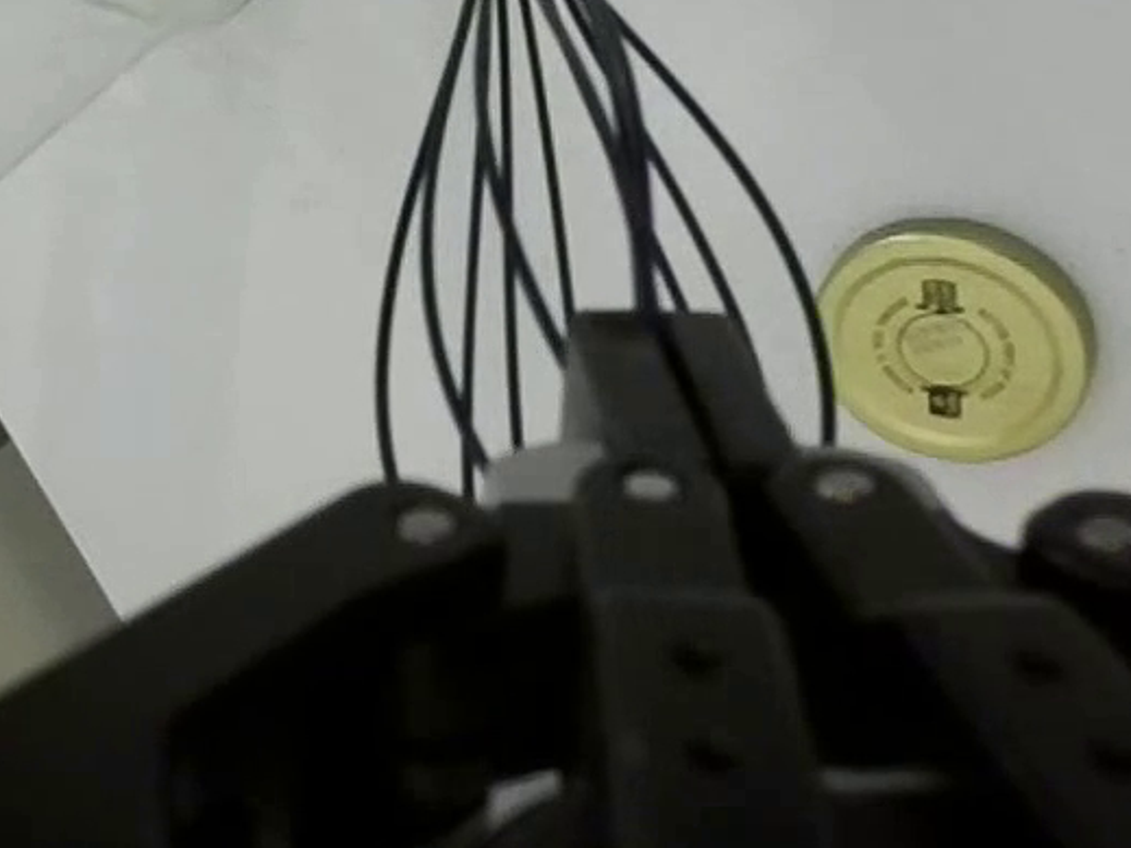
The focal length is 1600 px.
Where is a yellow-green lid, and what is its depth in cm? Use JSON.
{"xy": [955, 310], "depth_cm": 39.7}
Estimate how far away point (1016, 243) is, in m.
0.388
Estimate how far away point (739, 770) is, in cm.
8.7
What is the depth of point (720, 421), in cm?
14.2
